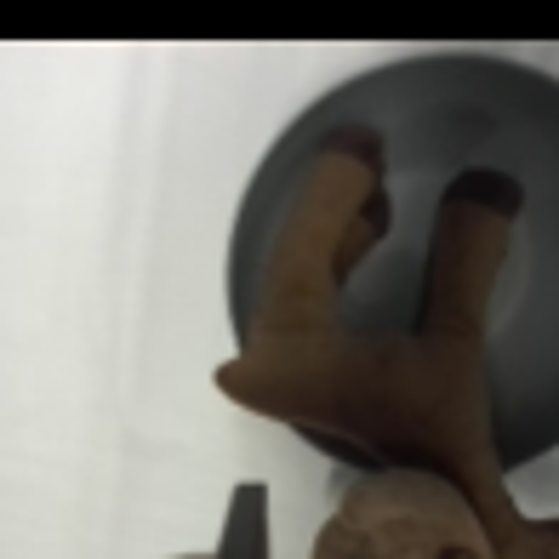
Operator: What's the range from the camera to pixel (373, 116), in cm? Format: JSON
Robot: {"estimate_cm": 30.9}
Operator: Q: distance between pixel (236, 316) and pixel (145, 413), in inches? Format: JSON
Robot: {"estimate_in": 4.3}
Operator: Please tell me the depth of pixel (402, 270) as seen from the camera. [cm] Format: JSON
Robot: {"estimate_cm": 34.4}
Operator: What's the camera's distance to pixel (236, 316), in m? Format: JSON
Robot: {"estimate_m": 0.311}
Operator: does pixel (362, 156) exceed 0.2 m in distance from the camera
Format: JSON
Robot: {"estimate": true}
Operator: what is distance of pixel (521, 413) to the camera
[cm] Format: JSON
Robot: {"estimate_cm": 31.2}
